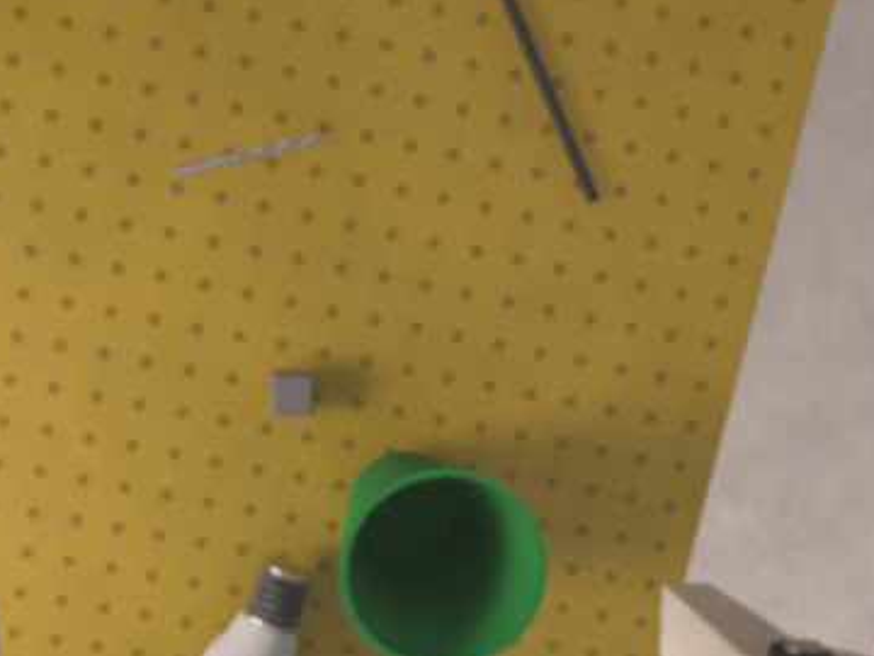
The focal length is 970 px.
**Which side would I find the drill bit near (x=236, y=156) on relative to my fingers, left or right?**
Left

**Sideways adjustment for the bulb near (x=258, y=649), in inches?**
1.1 in to the left

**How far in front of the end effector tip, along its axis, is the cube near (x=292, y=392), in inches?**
10.9 in

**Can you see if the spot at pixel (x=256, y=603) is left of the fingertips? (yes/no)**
Yes

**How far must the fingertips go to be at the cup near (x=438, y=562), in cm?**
29.1 cm

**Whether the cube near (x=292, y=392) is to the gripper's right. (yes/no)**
No

